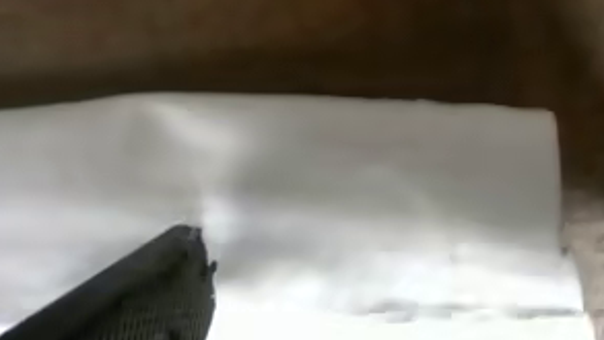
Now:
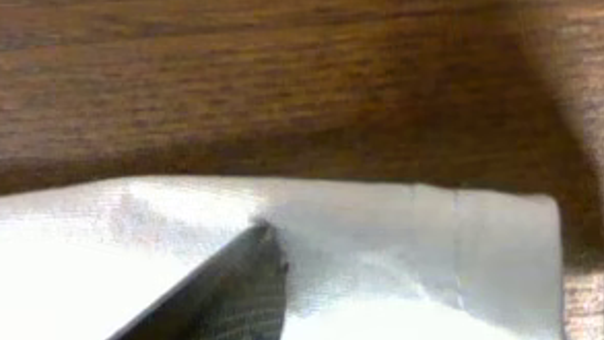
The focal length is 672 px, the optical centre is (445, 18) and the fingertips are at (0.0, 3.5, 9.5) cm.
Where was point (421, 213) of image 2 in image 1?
[422, 131]
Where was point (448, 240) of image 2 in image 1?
[447, 157]
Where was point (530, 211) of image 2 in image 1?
[530, 126]
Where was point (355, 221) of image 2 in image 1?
[356, 140]
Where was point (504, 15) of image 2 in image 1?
out of view
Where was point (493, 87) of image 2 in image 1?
[497, 3]
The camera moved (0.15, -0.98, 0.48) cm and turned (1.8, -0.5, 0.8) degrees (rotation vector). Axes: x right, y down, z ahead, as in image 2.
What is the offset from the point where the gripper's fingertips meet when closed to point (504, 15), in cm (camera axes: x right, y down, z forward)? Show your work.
Same point in image 1: out of view, so can't triangulate
Estimated depth ≈ 10.2 cm
Right of the camera = (x - centre x) × depth / focal length = (504 - 445) × 10.2 / 672 = 0.9 cm
Down from the camera = (y - centre y) × depth / focal length = (15 - 18) × 10.2 / 672 = 0.0 cm
From the fingertips = (right, down, depth) - fingertips = (0.9, 0.0, 10.2) - (0.0, 3.5, 9.5) = (0.9, -3.5, 0.7) cm
Between the fingers? no
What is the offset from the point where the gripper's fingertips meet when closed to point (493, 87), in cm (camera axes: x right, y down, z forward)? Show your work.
Same point in image 1: (497, 3)
Lens distortion: small
With the camera's turn undone = (497, 3) rotated by (-1.8, 0.5, -0.8) degrees = (503, 23)
Parallax in y = 23 - 87 = -64 px
Pixels from centre = 23 - 18 = 5 px
Depth = (focal length × move down - pixels from centre × move ahead) / parallax = (672 × (-0.98) - 5 × 0.48) / (-64) = (-658.56 - 2.4) / (-64) = -660.96 / (-64) = 10.3 cm
Right of the camera = (x - centre x) × depth / focal length = (493 - 445) × 10.3 / 672 = 0.7 cm
Down from the camera = (y - centre y) × depth / focal length = (87 - 18) × 10.3 / 672 = 1.1 cm
From the fingertips = (right, down, depth) - fingertips = (0.7, 1.1, 10.3) - (0.0, 3.5, 9.5) = (0.7, -2.4, 0.8) cm
Between the fingers? no
